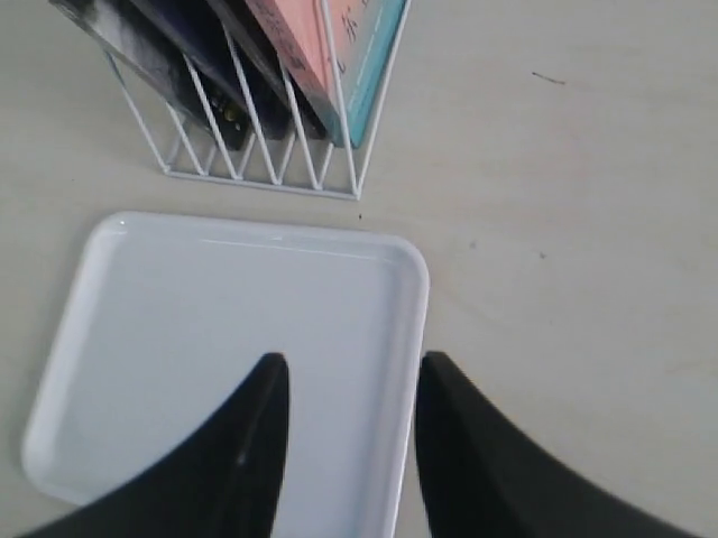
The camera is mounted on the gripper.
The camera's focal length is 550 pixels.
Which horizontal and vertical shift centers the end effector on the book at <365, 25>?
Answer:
right: 0.009 m, up: 0.080 m
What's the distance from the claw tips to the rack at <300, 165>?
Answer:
0.295 m
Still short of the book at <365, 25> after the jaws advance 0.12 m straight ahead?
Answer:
yes
